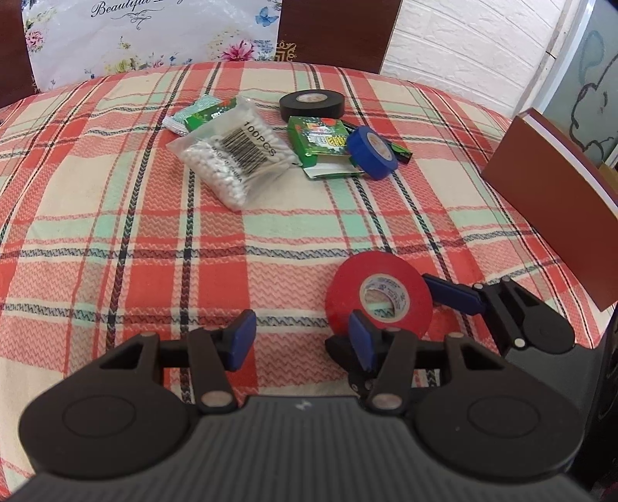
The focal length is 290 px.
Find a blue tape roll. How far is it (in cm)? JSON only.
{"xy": [371, 153], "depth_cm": 24.6}
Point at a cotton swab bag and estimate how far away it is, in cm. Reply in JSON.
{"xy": [236, 155], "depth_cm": 20.0}
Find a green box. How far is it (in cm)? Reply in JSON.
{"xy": [321, 141], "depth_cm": 26.2}
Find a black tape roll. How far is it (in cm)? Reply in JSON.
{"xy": [312, 104], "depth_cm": 28.6}
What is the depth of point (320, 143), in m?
0.26
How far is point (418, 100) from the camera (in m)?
0.40
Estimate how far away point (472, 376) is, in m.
0.06
